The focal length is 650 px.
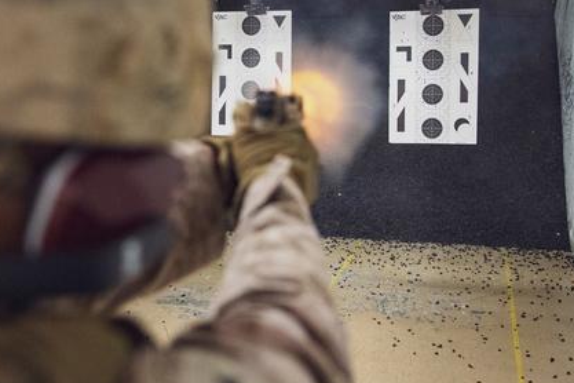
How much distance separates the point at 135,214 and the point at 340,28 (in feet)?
16.7

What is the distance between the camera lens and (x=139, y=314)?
3251 mm

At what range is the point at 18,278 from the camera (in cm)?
39

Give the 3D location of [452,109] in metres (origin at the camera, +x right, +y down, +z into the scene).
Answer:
(1.33, -0.66, 5.19)

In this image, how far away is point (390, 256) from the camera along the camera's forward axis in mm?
4634

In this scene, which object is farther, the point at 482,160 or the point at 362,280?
the point at 482,160

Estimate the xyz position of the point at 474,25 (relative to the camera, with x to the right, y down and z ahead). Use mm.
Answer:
(1461, -1294, 5024)

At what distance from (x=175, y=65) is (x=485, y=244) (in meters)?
4.86

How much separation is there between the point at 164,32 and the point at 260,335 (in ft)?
0.79

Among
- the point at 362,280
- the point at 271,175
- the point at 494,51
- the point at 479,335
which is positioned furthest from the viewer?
the point at 494,51

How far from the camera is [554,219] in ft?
16.0

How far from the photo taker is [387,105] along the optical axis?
5322 mm

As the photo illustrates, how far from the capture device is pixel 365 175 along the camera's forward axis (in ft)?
17.5

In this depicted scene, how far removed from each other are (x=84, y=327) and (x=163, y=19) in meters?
0.21

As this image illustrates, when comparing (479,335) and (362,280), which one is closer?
(479,335)

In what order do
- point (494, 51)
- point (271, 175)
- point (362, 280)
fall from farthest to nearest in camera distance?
point (494, 51) > point (362, 280) > point (271, 175)

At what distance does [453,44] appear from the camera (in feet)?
16.7

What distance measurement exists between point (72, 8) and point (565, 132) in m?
4.89

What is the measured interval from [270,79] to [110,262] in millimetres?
5176

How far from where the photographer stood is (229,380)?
446 millimetres

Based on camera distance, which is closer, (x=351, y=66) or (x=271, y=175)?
(x=271, y=175)

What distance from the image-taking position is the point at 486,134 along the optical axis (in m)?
5.11

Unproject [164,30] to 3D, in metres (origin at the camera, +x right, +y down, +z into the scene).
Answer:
(-0.09, -0.11, 0.46)
